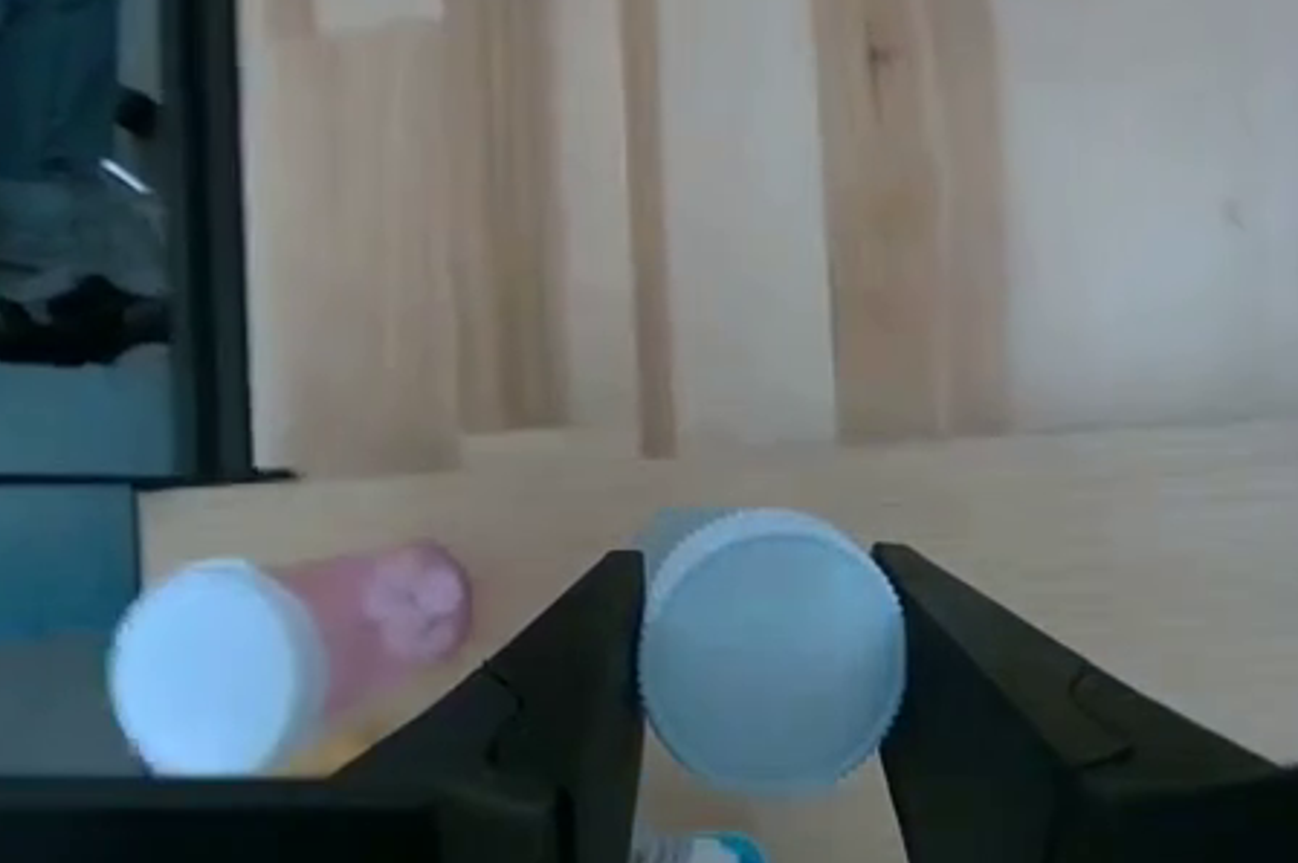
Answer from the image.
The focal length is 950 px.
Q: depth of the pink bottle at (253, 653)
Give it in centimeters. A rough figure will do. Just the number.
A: 11
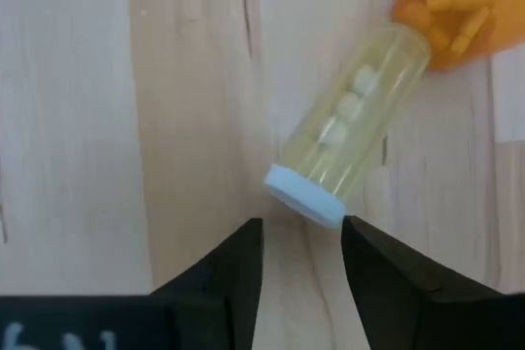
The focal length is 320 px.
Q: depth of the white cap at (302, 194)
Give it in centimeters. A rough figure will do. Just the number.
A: 9
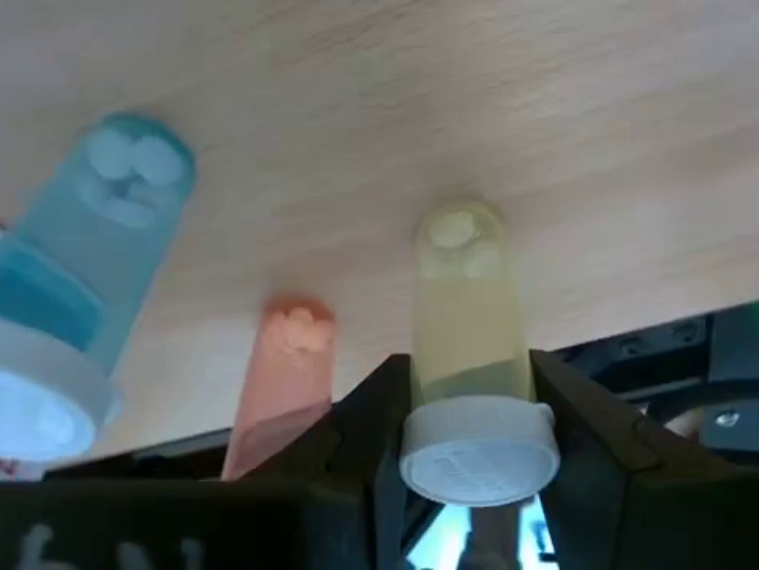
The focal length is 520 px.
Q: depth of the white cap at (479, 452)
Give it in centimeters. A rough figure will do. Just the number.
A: 8
